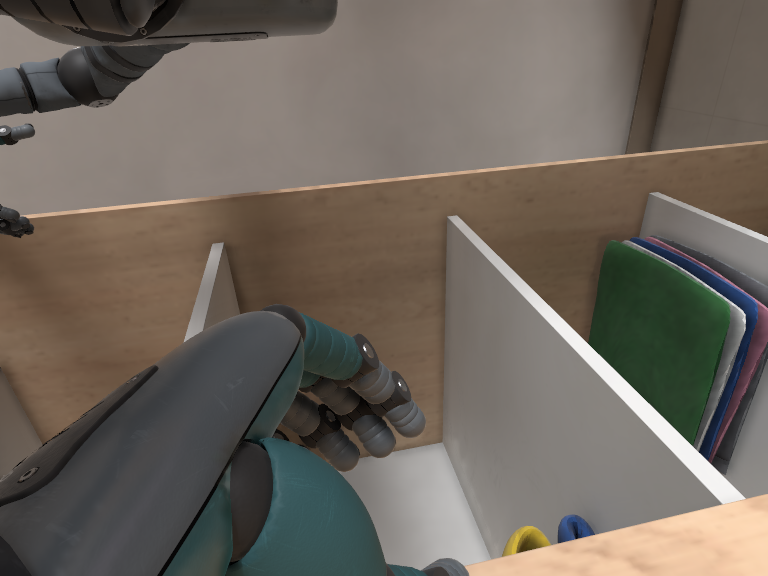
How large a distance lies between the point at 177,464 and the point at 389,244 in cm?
73.3

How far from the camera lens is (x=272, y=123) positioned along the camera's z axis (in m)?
1.217

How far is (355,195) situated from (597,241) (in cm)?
47.1

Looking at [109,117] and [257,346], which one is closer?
[257,346]

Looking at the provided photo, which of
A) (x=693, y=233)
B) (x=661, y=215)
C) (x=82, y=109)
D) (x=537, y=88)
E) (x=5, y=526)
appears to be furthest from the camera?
(x=537, y=88)

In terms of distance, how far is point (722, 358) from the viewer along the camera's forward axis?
659 mm

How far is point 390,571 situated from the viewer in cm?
11.5

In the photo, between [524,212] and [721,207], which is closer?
[524,212]

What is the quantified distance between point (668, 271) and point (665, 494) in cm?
45.4

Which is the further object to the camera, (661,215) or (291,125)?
(291,125)

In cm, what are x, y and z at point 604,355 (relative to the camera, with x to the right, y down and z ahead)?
(42.3, 13.0, 90.7)

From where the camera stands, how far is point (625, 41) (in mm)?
1302

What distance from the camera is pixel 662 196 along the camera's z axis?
33.09 inches

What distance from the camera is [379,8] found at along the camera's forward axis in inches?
45.09

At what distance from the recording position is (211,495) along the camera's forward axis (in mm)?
81

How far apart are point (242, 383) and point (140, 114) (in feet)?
4.150

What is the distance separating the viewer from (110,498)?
0.232 ft

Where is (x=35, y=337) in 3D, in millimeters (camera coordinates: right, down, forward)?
(-556, 79, 753)

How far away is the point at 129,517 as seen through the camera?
0.229ft

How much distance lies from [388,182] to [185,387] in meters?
0.686

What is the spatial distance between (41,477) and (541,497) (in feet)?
2.000

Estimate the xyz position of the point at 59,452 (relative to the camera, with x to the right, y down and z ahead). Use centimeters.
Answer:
(-5.5, 2.8, 8.0)

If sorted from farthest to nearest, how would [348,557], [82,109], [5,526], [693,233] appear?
[82,109] → [693,233] → [348,557] → [5,526]
